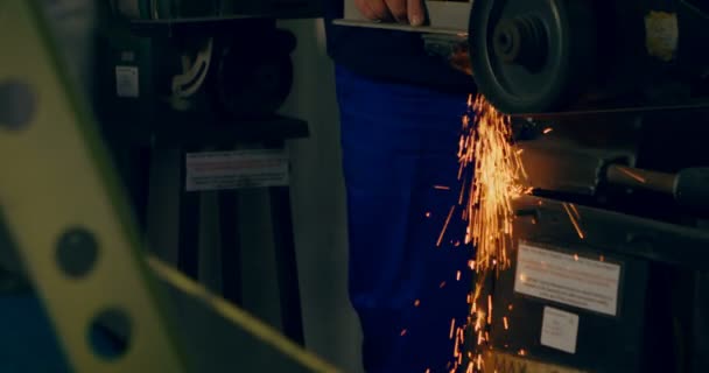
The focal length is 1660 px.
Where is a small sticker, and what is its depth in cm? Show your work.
Pixel: (236, 169)
Opposite edges: (187, 173), (288, 167)
Span in pixels = √((288 - 187)² + (173 - 167)²) = 101 px
Real span ≈ 27.6 cm
Depth = focal length · real span / span in pixels = 1660 · 27.6 / 101 = 453.6 cm
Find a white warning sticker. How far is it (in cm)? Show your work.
Pixel: (567, 279)
Opposite edges: (517, 265), (617, 293)
Span in pixels = √((617 - 517)² + (293 - 265)²) = 104 px
Real span ≈ 18.6 cm
Depth = focal length · real span / span in pixels = 1660 · 18.6 / 104 = 296.9 cm
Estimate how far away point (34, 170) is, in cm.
188.0
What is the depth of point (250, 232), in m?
4.736
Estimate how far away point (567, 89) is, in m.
2.744
